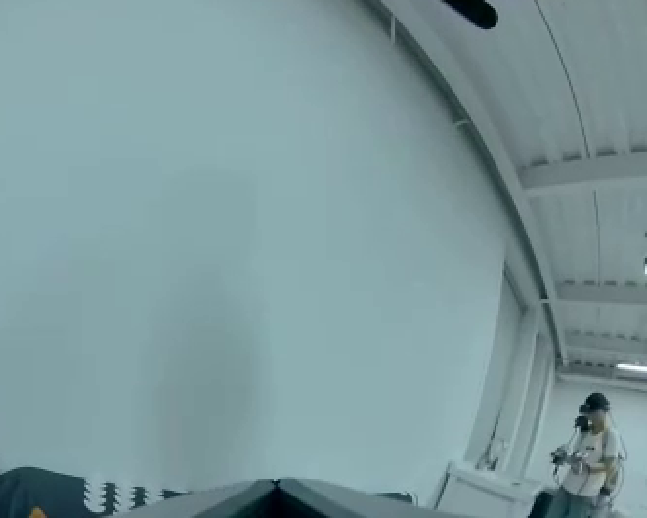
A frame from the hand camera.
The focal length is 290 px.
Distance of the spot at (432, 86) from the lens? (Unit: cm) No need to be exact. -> 164
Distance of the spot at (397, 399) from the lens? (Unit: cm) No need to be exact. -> 103
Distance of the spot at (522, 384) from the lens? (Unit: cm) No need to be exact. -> 276
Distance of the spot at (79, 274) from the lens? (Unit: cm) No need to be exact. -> 44
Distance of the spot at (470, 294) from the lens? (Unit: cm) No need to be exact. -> 158
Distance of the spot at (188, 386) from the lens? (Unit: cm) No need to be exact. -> 54
